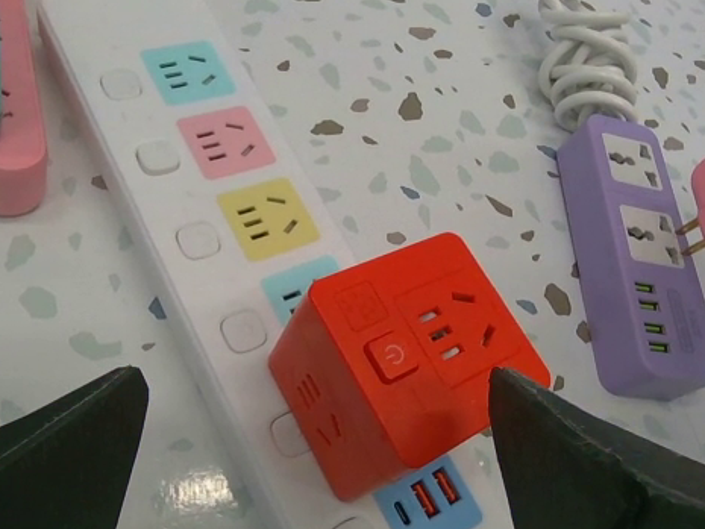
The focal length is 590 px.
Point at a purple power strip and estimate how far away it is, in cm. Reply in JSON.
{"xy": [652, 338], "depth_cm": 27.6}
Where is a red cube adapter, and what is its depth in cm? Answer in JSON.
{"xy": [387, 353], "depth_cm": 16.3}
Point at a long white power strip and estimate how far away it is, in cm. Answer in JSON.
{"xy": [222, 206], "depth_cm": 24.1}
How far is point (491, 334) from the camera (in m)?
0.179
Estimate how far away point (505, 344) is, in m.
0.178
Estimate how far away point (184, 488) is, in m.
0.216
